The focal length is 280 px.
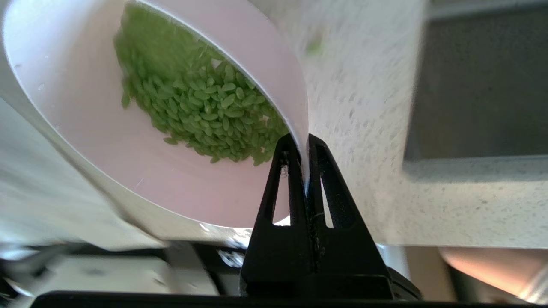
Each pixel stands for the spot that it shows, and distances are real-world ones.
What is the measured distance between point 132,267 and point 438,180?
38.8 cm

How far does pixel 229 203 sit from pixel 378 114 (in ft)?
0.359

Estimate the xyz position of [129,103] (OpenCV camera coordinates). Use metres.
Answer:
(-0.088, -0.031, 0.165)

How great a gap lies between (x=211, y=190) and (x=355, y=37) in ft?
0.418

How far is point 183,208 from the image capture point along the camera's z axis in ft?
0.586

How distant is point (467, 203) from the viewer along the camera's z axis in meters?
0.197

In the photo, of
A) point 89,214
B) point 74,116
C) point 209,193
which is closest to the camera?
point 74,116

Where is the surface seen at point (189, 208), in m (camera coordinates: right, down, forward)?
(-0.055, 0.034, 0.178)

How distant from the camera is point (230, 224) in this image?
0.555 feet

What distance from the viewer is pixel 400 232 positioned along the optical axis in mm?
232

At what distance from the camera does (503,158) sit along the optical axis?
17.4cm

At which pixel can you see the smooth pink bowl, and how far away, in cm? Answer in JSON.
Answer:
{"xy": [180, 188], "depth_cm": 18.2}

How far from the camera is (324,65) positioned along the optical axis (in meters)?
0.162

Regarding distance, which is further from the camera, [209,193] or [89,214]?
[89,214]

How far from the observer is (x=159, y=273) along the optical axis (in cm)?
36.7

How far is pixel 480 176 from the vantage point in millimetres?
183

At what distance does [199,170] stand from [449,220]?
192 mm

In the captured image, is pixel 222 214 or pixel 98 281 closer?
pixel 222 214
